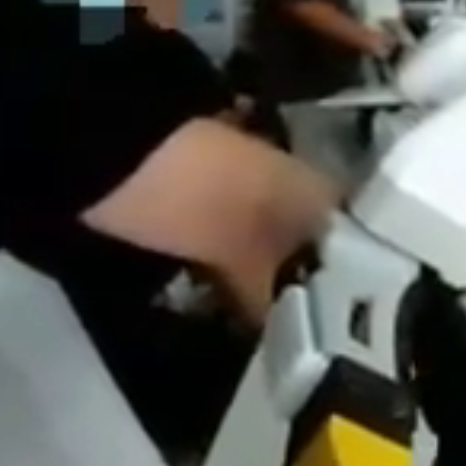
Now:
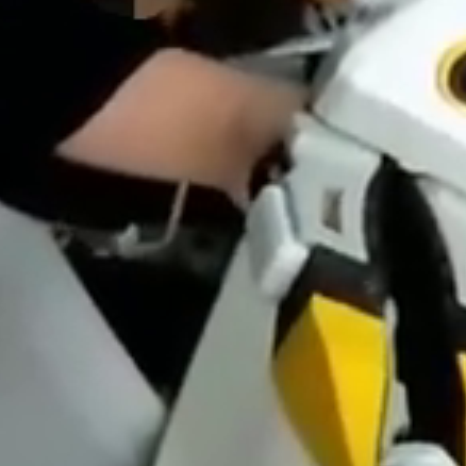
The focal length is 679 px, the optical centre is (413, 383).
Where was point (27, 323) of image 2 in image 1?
[39, 393]
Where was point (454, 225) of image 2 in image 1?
out of view
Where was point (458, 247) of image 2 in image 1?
out of view
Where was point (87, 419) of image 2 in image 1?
out of view
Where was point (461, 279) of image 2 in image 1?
out of view
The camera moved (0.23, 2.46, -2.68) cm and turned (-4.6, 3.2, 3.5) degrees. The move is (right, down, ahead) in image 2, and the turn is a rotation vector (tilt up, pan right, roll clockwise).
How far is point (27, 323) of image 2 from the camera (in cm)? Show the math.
In image 1: (39, 393)
Lens distortion: too large to triangulate
Estimated depth ≈ 31.6 cm
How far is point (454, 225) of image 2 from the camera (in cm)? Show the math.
In image 1: out of view, so can't triangulate
Estimated depth ≈ 21.9 cm
